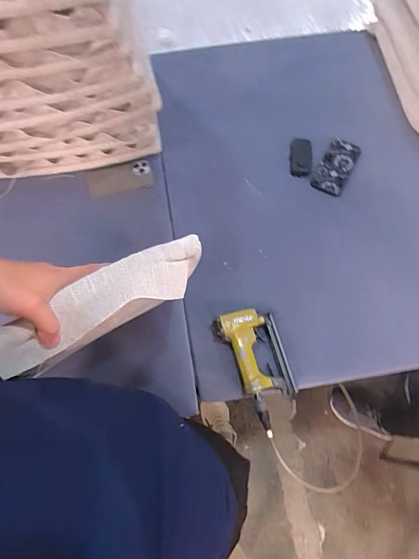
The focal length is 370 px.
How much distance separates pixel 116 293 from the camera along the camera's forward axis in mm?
426

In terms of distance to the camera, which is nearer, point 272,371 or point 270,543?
point 272,371

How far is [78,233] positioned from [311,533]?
1.366 m

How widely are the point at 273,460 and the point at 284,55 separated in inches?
56.18

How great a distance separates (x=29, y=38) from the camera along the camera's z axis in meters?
0.631

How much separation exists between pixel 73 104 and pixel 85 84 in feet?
0.190

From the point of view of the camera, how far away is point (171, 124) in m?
1.072

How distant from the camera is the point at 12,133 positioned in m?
0.815

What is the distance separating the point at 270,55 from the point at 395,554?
177.0cm

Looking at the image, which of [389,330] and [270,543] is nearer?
[389,330]

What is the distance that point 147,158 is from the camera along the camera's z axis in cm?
99.6

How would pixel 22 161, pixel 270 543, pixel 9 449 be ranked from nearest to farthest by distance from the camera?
pixel 9 449
pixel 22 161
pixel 270 543

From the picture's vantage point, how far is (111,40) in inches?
26.58

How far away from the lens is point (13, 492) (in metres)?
0.225

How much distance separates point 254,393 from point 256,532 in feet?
3.180

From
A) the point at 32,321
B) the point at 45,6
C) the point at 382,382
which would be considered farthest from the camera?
the point at 382,382

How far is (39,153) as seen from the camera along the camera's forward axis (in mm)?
918

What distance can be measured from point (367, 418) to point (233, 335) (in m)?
0.986

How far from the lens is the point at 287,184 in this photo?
99.6 cm

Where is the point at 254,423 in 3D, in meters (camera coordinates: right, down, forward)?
(0.188, 0.606, 1.526)

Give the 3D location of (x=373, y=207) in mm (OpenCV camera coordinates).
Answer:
(421, -182, 967)

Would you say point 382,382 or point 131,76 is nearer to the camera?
point 131,76

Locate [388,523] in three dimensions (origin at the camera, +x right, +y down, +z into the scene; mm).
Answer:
(683, 936, 1364)
